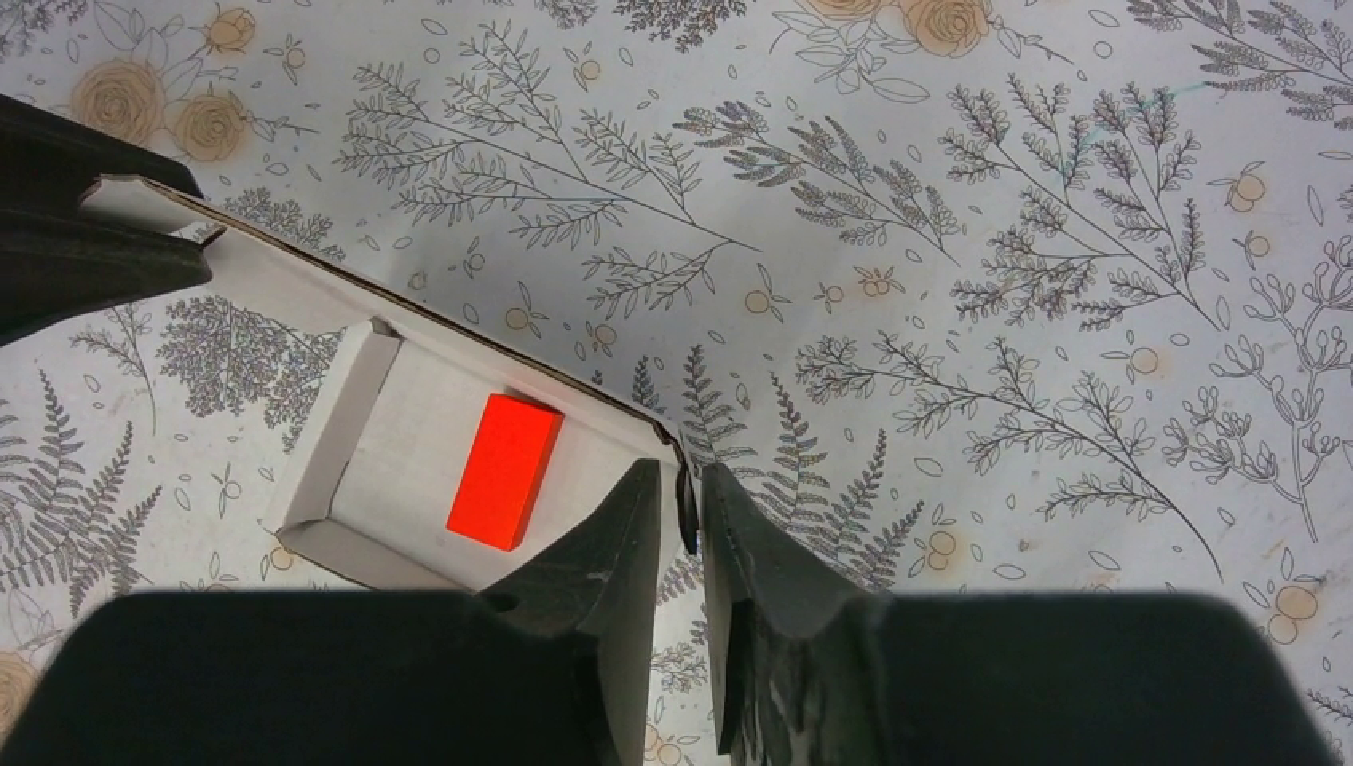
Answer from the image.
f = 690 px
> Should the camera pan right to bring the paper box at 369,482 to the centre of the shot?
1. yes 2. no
2.
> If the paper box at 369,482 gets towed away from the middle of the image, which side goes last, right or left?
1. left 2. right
2.
